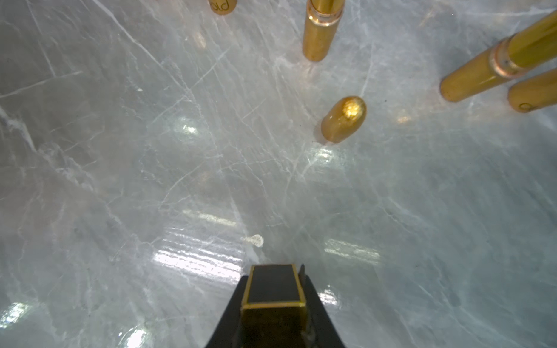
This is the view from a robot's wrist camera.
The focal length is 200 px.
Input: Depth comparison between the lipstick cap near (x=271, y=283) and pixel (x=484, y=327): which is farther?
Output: pixel (x=484, y=327)
